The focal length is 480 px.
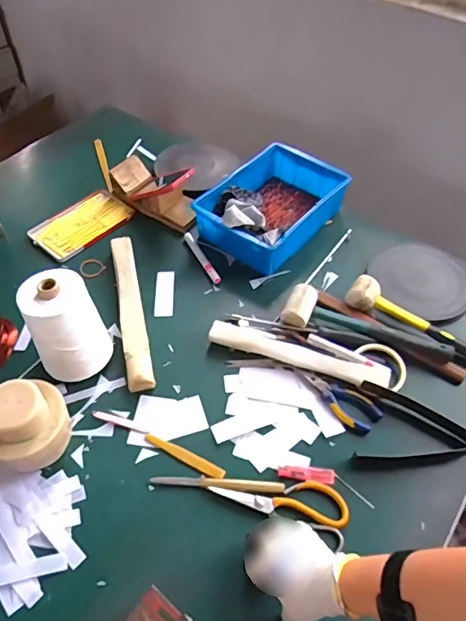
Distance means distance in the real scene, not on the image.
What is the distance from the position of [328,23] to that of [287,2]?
14.0cm

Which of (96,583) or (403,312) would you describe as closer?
(96,583)

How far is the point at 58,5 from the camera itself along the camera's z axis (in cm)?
220.1

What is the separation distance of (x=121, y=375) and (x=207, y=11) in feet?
4.543

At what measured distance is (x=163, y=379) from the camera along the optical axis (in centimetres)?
78.5

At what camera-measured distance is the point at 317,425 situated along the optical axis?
0.736 m

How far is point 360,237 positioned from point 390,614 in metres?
0.716

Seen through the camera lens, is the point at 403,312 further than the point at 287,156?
No

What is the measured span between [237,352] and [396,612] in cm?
45.9

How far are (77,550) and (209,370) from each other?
32.0 cm

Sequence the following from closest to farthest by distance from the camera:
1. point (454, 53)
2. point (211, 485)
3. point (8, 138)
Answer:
point (211, 485) < point (454, 53) < point (8, 138)

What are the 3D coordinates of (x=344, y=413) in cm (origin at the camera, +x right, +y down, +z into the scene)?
(17.6, 16.2, 75.0)

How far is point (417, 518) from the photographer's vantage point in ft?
2.184

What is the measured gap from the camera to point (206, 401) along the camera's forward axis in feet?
2.493

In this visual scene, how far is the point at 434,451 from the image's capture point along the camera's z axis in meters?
0.720

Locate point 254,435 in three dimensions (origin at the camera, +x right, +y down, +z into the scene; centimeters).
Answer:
(3.4, 19.1, 72.7)

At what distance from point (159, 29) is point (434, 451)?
1.687 m

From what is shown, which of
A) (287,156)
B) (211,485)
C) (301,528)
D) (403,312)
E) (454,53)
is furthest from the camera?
(454,53)

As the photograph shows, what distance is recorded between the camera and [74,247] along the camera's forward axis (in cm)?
98.2

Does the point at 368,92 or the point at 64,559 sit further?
the point at 368,92

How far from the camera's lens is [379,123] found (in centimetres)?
174.5

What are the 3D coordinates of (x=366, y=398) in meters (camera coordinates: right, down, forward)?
(0.213, 0.140, 0.758)

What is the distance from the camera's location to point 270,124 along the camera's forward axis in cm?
189.1
